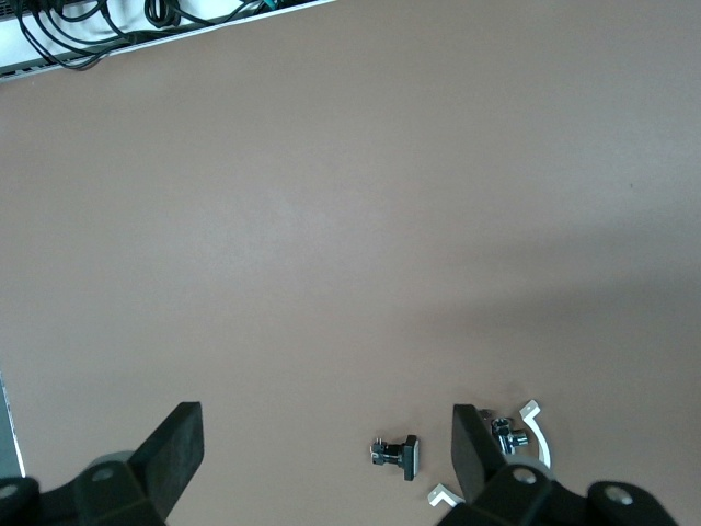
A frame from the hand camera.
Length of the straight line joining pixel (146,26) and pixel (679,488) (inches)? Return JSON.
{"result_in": 37.7}
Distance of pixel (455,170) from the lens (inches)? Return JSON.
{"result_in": 22.1}
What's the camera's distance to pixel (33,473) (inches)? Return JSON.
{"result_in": 26.4}
